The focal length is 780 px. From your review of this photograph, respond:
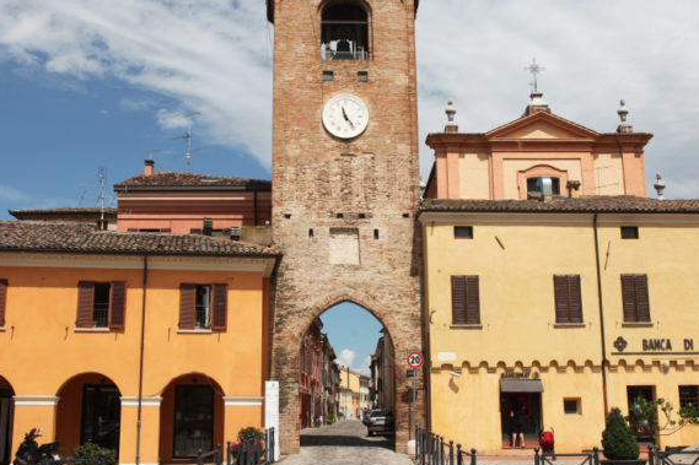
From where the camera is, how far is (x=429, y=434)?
21.5m

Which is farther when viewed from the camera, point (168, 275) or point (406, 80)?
point (406, 80)

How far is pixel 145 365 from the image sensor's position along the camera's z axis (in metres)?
24.2

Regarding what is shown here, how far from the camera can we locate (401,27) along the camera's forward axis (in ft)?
99.6

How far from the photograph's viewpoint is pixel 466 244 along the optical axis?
88.4 ft

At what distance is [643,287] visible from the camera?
2677cm

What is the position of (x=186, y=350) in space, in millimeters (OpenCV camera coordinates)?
(-5117, 3691, 24469)

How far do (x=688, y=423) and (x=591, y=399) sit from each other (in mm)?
3244

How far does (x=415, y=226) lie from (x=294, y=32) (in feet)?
29.4

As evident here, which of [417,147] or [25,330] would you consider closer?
[25,330]

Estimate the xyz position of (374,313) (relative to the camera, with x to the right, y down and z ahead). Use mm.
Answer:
(883, 2912, 28068)

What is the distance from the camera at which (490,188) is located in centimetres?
3467

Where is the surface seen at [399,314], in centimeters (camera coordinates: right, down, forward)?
(180, 294, 2790)

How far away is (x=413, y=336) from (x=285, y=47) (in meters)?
12.1

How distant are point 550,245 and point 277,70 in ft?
39.9

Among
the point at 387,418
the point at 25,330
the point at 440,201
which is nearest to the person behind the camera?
the point at 25,330

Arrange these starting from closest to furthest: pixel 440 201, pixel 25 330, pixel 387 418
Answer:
1. pixel 25 330
2. pixel 440 201
3. pixel 387 418

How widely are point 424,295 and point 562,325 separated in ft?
15.8

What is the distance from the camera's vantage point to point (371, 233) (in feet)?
93.9

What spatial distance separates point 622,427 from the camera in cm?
1886

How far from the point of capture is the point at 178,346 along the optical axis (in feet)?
80.2

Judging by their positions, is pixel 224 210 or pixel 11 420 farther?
pixel 224 210

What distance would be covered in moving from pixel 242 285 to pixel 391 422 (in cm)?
1558
